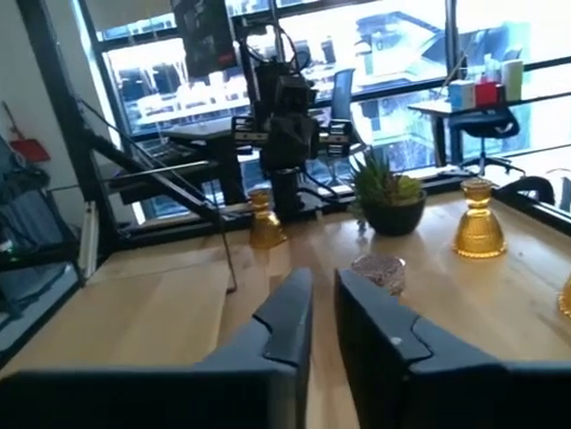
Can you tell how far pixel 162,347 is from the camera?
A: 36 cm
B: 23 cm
A
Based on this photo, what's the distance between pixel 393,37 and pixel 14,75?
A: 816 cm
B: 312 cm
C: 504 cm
B
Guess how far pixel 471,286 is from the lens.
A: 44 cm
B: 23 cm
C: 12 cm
A
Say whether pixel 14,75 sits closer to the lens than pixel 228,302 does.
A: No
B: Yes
A
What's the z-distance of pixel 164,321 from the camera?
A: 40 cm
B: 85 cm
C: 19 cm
A
